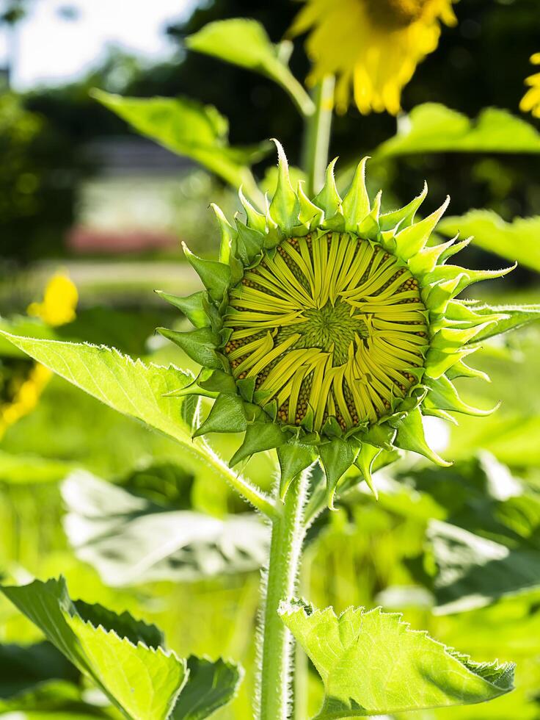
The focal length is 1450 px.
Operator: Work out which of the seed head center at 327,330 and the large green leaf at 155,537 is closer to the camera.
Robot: the seed head center
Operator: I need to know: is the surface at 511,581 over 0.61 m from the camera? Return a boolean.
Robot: true
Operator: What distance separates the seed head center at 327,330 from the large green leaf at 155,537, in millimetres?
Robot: 317 mm
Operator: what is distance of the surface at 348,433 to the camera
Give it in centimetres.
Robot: 60.4 cm
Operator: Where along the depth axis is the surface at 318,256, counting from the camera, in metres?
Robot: 0.607 m
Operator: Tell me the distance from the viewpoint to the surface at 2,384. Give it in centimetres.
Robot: 97.6 cm
